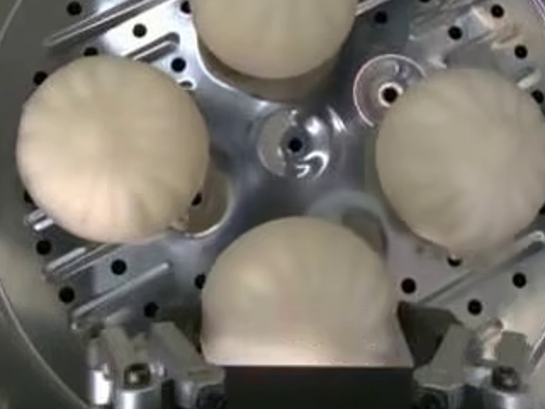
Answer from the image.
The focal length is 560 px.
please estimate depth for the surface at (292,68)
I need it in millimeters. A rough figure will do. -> 234 mm
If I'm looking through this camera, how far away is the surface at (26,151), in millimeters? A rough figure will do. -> 205 mm
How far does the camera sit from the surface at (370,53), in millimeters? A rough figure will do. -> 257 mm
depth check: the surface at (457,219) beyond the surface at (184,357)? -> yes
